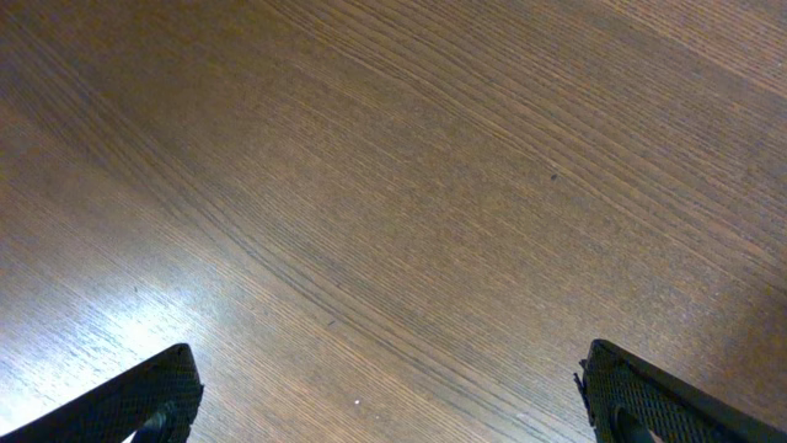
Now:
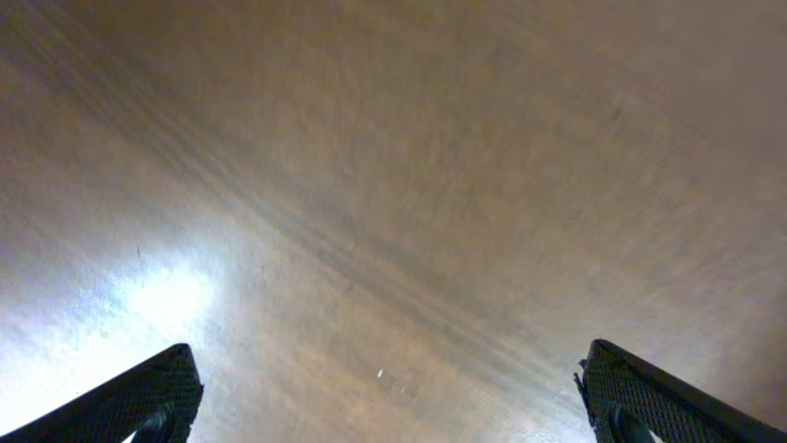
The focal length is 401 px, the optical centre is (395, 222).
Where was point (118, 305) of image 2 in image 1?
[112, 341]
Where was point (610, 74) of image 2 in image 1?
[548, 145]
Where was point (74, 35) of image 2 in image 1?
[90, 97]
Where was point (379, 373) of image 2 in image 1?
[356, 401]
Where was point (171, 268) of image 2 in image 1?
[166, 306]
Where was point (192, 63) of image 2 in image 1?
[196, 124]
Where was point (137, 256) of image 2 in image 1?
[134, 295]
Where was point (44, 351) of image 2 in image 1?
[34, 385]
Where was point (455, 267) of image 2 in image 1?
[424, 305]
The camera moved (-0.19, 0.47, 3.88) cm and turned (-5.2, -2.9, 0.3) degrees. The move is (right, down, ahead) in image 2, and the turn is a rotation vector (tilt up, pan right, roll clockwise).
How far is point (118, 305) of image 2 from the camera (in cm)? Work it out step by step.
Match in image 1: (112, 341)
Lens distortion: small
With the camera's turn undone = (112, 341) rotated by (5.2, 2.9, -0.3) degrees = (148, 300)
Shift in x = 148 − 118 = 30 px
Pixels from centre = 148 − 395 = -247 px
Depth = (focal length × move right − pixels from centre × move ahead) / shift = (401 × (-0.19) − (-247) × 3.88) / 30 = (-76.19 − (-958.36)) / 30 = 882.17 / 30 = 29.4 cm
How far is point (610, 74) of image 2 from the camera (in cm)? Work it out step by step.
Match in image 1: (548, 145)
Lens distortion: small
With the camera's turn undone = (548, 145) rotated by (5.2, 2.9, -0.3) degrees = (575, 103)
Shift in x = 575 − 610 = -35 px
Pixels from centre = 575 − 395 = 180 px
Depth = (focal length × move right − pixels from centre × move ahead) / shift = (401 × (-0.19) − 180 × 3.88) / (-35) = (-76.19 − 698.4) / (-35) = -774.59 / (-35) = 22.1 cm
